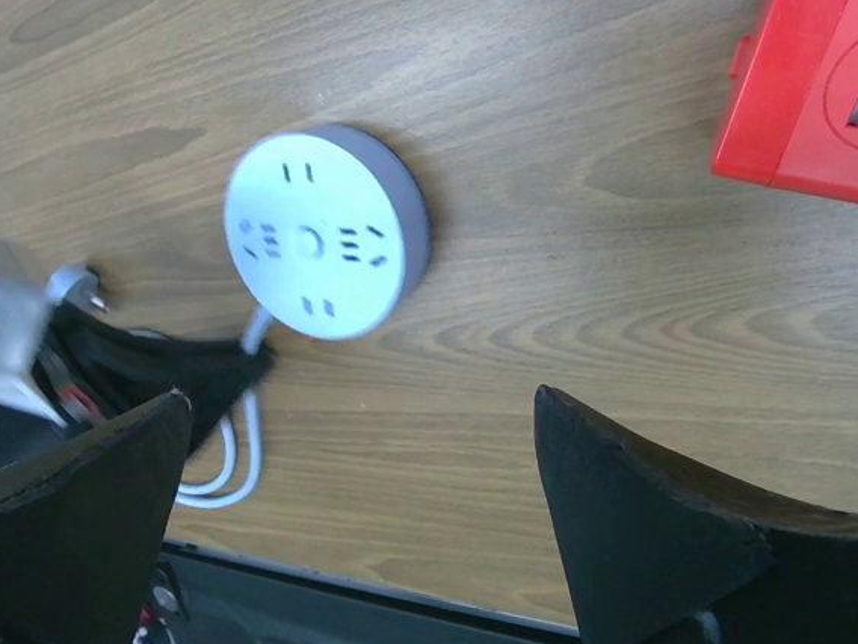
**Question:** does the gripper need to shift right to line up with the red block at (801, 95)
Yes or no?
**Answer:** yes

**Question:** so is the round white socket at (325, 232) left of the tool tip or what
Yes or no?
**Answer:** yes

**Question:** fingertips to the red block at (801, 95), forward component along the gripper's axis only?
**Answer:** 60 millimeters

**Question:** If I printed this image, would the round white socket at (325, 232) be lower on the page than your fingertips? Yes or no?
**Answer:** no

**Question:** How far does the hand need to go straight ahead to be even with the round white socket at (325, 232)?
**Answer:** 127 millimeters

